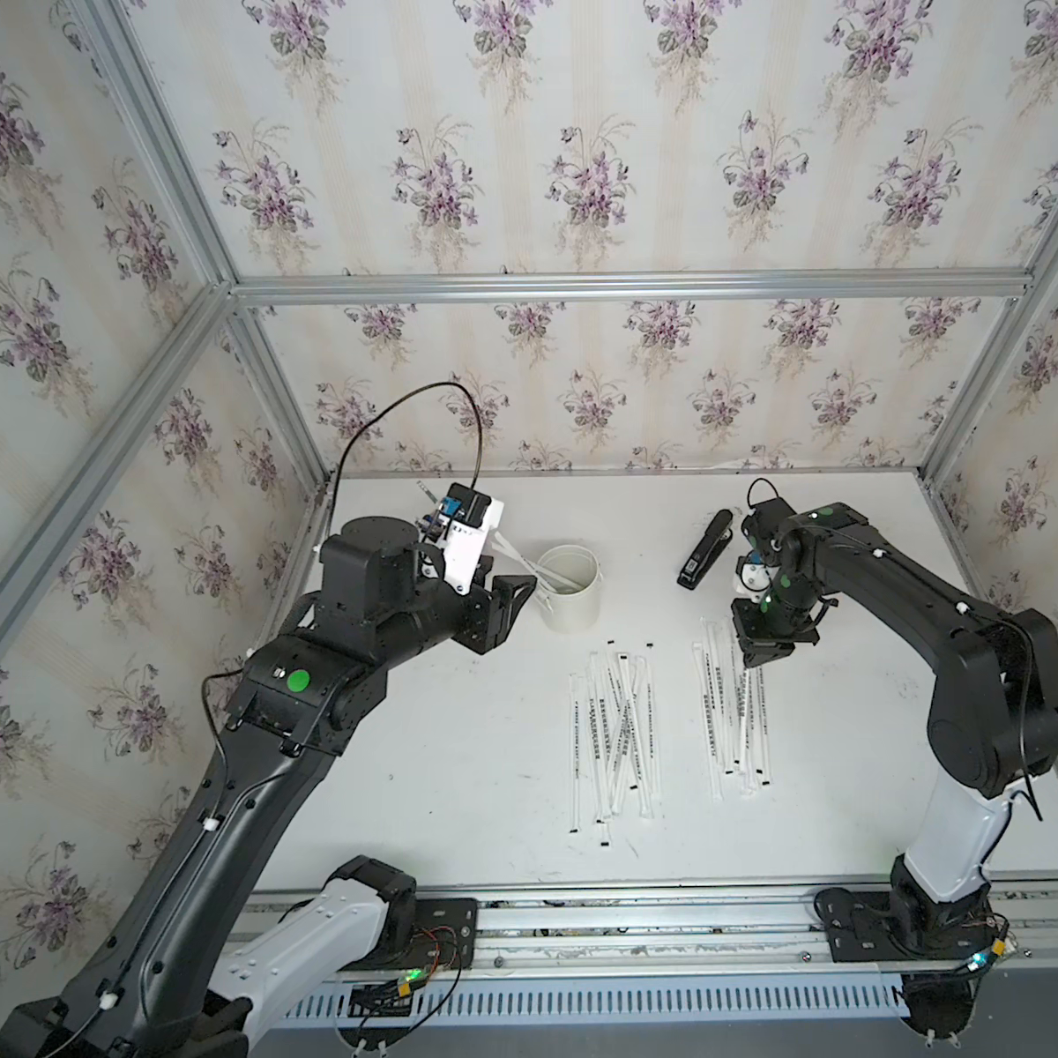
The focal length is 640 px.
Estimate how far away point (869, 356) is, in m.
1.10
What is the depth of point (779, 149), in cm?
86.0
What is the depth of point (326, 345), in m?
1.05
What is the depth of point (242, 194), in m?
0.88
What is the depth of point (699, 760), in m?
0.88
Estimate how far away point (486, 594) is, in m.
0.56
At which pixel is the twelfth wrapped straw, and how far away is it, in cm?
(592, 655), 98.6 cm
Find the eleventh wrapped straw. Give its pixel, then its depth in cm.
(650, 675), 95.7 cm
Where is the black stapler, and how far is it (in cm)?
(712, 544), 108.5 cm
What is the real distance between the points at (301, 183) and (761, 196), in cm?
63.0
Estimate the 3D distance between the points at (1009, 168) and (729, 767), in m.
0.89
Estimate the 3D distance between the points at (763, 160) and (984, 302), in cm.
43.8
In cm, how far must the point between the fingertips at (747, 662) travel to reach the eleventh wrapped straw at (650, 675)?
15.2
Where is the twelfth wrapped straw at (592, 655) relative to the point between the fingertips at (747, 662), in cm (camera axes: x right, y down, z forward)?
-21.5, 1.0, 10.4
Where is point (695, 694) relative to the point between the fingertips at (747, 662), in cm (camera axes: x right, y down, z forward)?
-6.3, 5.8, 6.0
